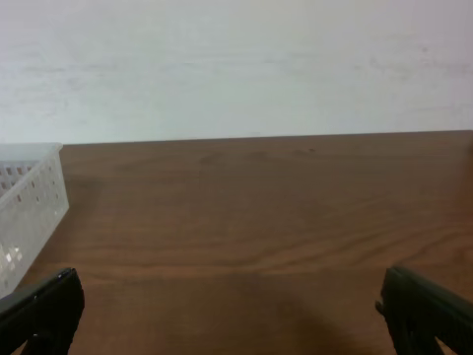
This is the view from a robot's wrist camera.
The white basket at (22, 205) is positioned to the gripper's left.
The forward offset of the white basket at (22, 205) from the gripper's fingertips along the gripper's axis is 7.7 in.
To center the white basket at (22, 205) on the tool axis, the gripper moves 7.8 in left and 3.2 in down.
